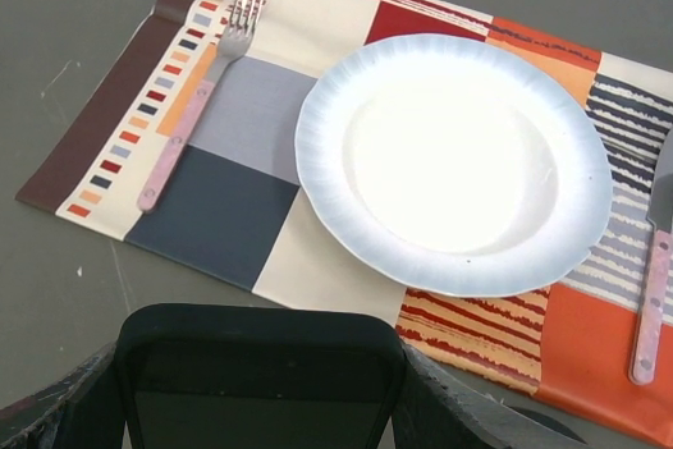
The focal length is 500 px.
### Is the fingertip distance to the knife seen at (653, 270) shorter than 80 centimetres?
Yep

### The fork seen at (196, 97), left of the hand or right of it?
The fork seen at (196, 97)? left.

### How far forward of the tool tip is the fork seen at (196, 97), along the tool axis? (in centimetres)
Roughly 26.6 centimetres ahead of the tips.

